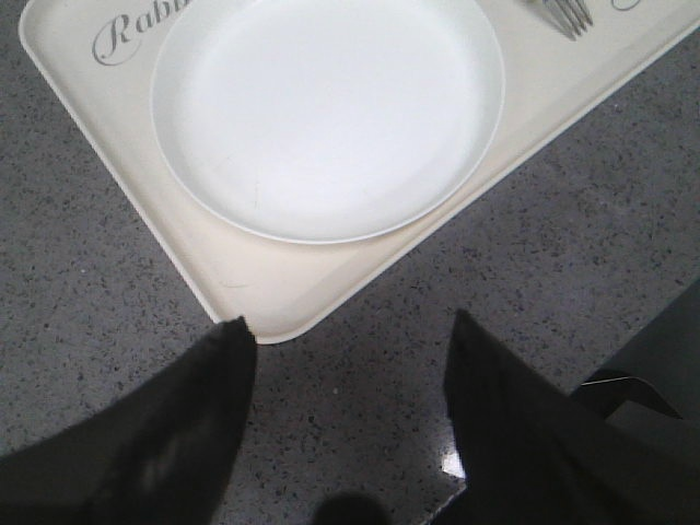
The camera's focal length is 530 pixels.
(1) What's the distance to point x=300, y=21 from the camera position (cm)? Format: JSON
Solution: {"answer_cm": 31.8}
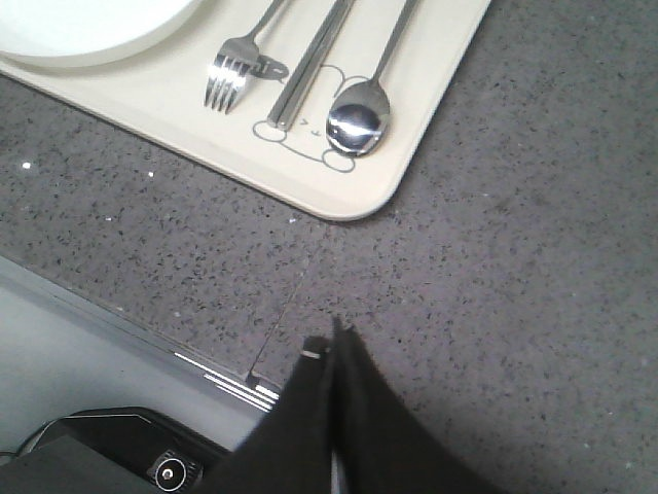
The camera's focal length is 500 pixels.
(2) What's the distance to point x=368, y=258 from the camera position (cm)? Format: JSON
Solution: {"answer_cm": 27.8}
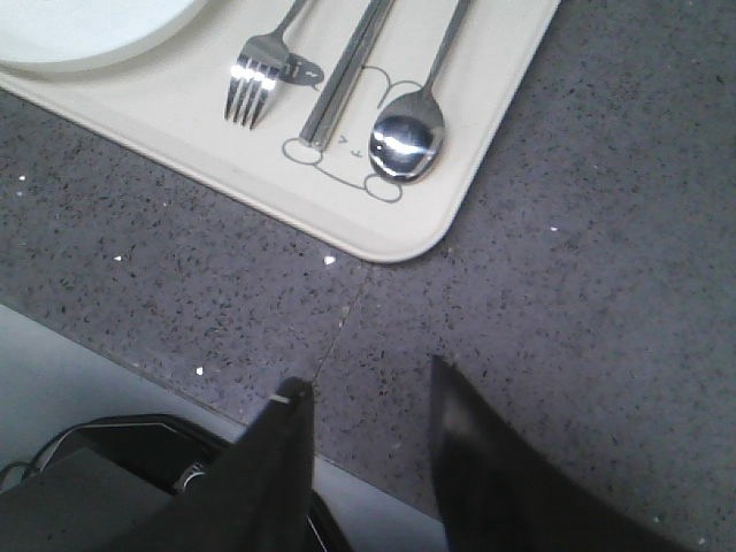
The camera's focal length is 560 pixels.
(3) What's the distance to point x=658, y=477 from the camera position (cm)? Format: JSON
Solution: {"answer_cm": 24.9}
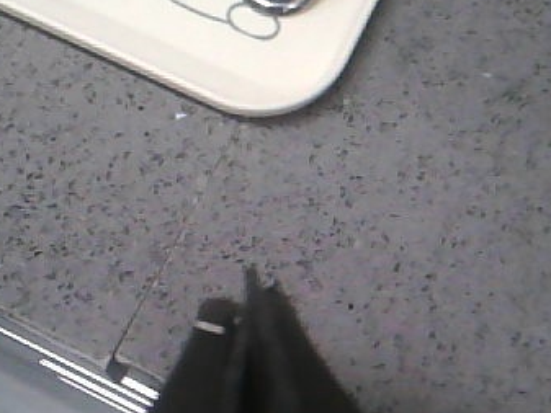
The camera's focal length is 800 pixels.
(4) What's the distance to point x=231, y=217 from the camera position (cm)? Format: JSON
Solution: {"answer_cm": 27.2}
